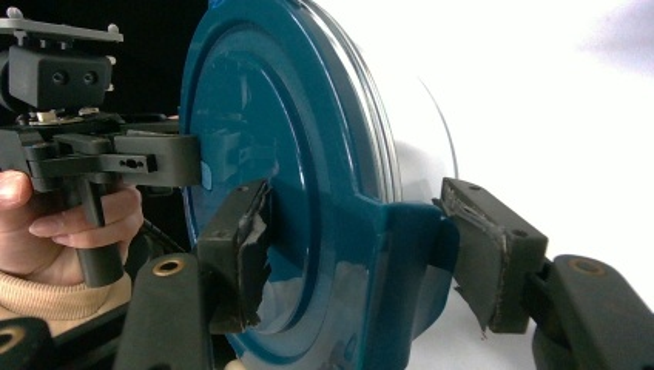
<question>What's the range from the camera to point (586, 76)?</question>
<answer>The camera is 13.7 cm from point (586, 76).</answer>
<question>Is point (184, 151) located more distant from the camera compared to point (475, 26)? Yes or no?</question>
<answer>No.</answer>
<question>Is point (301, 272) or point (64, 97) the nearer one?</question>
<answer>That would be point (301, 272).</answer>
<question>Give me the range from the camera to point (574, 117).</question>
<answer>Close to 13.5 cm.</answer>
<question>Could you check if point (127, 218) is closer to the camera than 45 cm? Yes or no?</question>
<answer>Yes.</answer>
